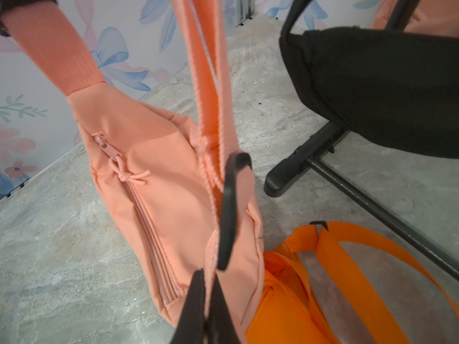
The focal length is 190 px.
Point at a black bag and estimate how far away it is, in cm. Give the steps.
Location: (405, 89)
Edge pixels: (377, 144), (402, 32)
Size in the image = √((402 − 377)² + (144 − 32)²) = 115 px
Physical size ≈ 9.0 cm
Depth = focal length × physical size / size in the image = 190 × 9.0 / 115 = 14.9 cm
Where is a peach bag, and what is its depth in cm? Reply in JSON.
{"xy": [159, 160], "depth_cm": 21.7}
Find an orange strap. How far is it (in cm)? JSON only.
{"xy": [342, 269], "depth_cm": 18.1}
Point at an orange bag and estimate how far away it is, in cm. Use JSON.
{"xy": [289, 319], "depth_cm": 18.8}
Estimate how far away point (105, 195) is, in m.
0.21
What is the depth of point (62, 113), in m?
0.40
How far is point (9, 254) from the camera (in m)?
0.31
